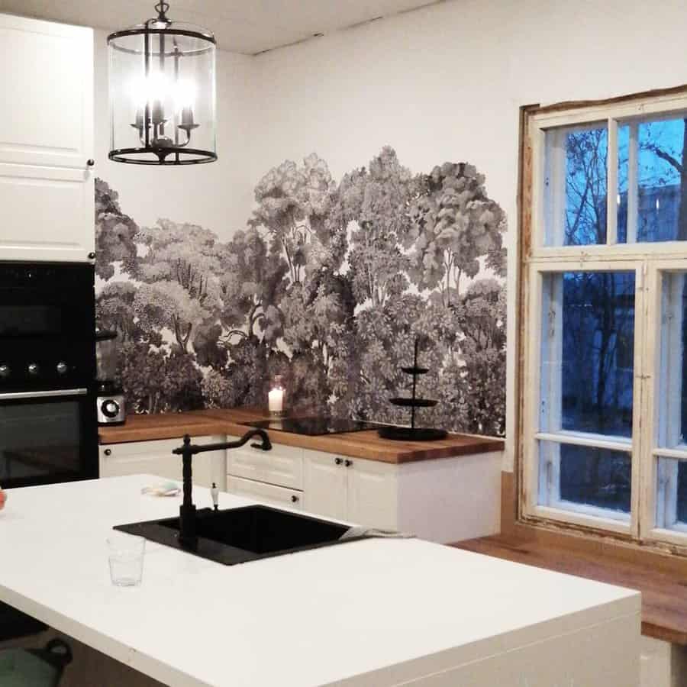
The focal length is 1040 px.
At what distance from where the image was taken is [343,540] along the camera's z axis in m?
2.66

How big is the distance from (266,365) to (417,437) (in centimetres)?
149

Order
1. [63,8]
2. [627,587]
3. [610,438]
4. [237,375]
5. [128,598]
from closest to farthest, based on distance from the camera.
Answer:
[128,598]
[627,587]
[610,438]
[63,8]
[237,375]

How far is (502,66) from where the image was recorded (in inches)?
170

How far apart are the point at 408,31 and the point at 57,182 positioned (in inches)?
67.3

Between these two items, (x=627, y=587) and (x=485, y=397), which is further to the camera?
(x=485, y=397)

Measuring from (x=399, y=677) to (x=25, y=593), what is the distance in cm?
89

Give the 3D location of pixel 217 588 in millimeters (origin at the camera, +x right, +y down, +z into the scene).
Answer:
(-267, 518, 2205)

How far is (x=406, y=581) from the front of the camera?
7.48 feet

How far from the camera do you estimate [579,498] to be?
418 cm

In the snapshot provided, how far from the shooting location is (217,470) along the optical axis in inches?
194

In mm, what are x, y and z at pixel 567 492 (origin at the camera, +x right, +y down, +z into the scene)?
(907, 604, 4230)

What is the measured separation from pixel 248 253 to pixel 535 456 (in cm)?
216

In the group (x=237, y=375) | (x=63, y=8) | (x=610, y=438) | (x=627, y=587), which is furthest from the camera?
(x=237, y=375)

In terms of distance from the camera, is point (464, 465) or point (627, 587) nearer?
point (627, 587)

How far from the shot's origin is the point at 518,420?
4.30 m

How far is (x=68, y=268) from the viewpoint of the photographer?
4551 millimetres

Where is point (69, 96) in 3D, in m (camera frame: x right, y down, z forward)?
(-1.18, -1.07, 4.51)

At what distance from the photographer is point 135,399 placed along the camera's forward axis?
533cm

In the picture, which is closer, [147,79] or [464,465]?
[147,79]

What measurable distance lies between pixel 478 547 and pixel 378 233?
5.29 ft

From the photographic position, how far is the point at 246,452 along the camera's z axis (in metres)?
4.82

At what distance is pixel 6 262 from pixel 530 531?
244 cm
